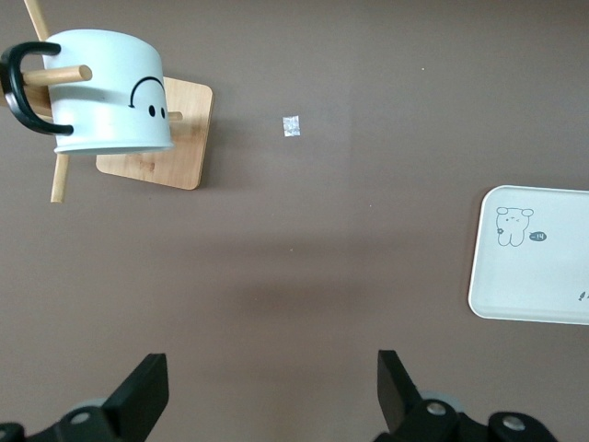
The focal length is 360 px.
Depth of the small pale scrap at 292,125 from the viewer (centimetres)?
55.0 centimetres
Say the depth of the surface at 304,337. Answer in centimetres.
60.0 centimetres
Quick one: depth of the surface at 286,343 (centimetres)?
60.2 centimetres
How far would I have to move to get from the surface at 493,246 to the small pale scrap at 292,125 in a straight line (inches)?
14.8 inches
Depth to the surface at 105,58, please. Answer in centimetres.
26.7 centimetres
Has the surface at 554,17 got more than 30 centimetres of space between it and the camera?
yes
